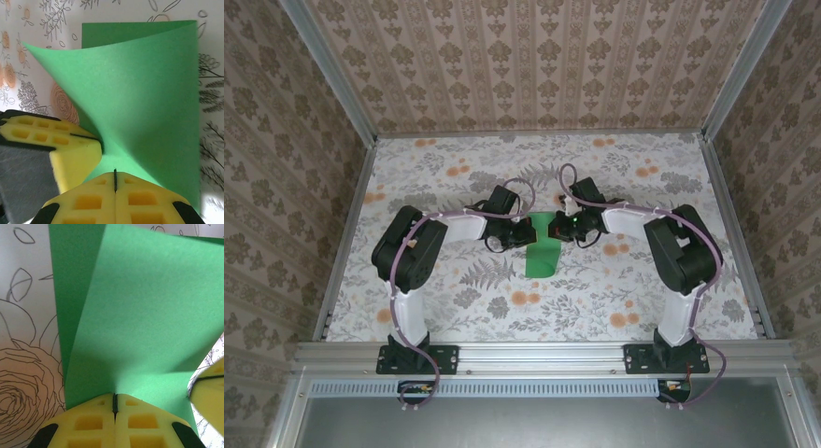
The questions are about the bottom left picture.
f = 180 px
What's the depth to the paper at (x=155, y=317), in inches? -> Looks like 3.7 in.
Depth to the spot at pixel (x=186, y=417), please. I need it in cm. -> Approximately 14.4 cm.
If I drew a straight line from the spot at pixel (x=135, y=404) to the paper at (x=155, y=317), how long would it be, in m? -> 0.044 m
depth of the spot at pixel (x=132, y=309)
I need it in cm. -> Close to 8.5 cm.
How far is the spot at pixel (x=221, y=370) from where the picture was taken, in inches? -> Maybe 3.6 in.
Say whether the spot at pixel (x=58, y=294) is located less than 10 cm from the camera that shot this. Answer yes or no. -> yes
